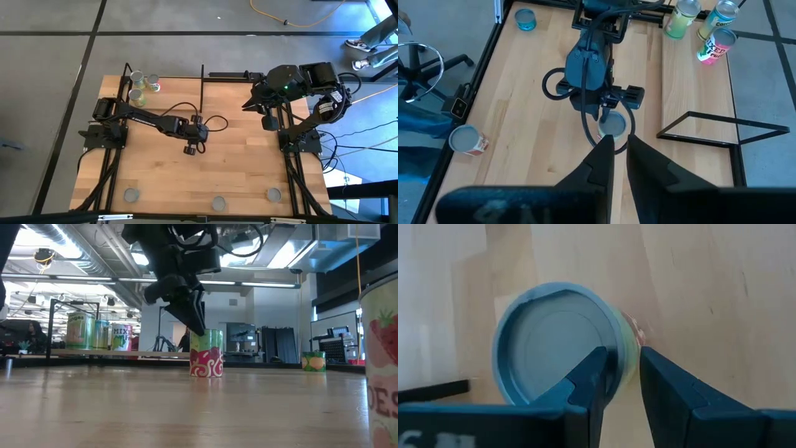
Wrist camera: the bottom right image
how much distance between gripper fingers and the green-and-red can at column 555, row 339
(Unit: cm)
It's 3.5 cm.
